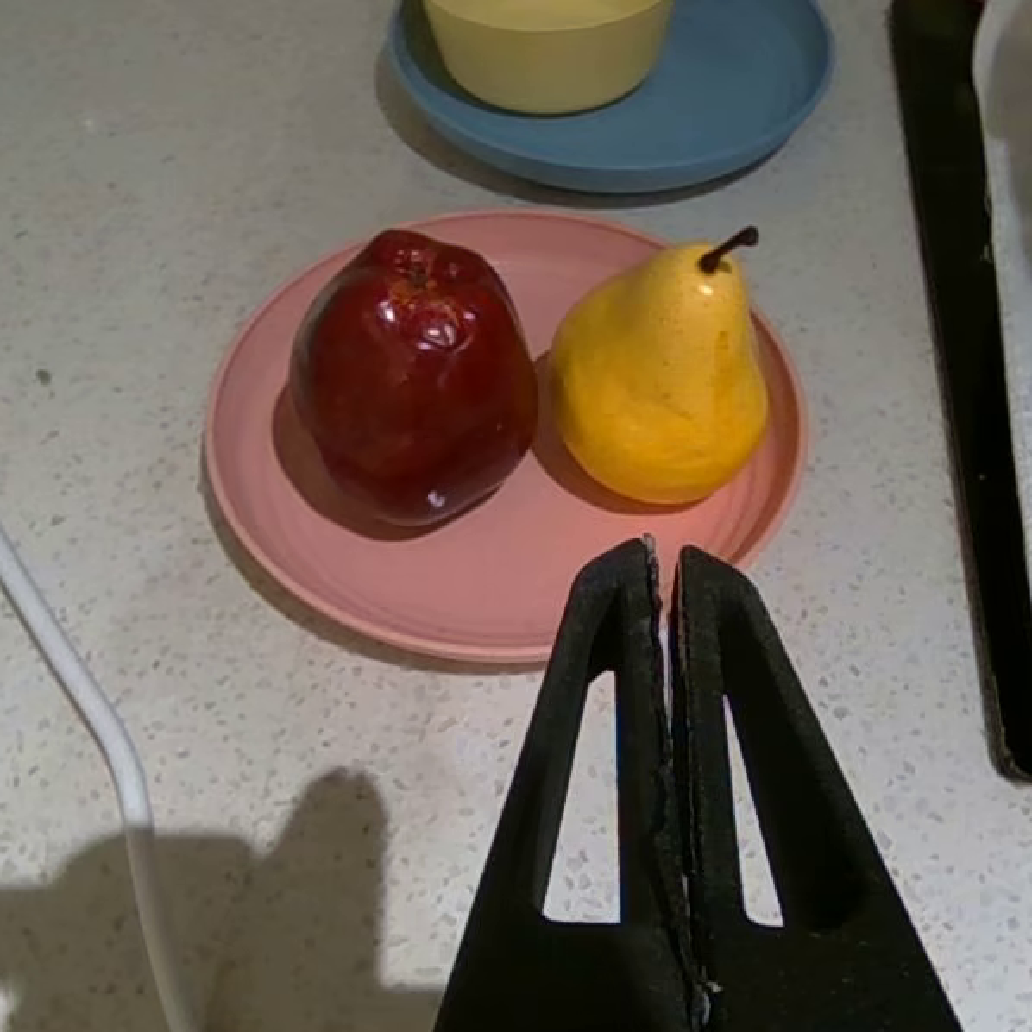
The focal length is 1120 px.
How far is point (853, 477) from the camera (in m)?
0.374
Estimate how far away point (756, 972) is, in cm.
8.0
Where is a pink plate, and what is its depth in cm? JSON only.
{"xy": [449, 589], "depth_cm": 34.2}
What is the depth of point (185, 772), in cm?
31.2
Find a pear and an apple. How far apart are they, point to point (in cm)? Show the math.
Pear: at (656, 356), depth ≈ 32.0 cm
Apple: at (411, 356), depth ≈ 30.8 cm
Gap across the image ≈ 6.9 cm
Depth gap = 32.0 - 30.8 = 1.2 cm
Distance = √(gap across the image² + depth gap²) = √(6.9² + 1.2²) = 7.0 cm
